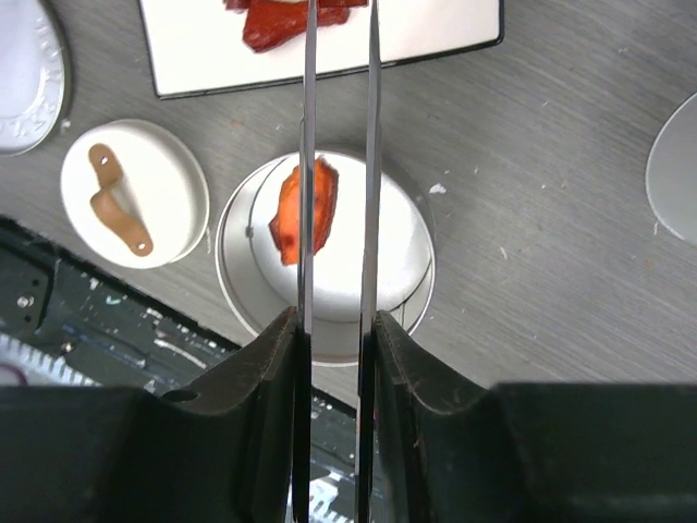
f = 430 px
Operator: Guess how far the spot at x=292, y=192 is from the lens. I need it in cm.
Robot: 28.1
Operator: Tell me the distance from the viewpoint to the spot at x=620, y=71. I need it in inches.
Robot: 9.8
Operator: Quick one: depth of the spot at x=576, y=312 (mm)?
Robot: 304
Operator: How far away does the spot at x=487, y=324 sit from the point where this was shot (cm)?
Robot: 31.8
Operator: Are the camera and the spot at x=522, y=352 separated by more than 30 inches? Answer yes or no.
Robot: No
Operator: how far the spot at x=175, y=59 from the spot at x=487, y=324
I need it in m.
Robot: 0.278
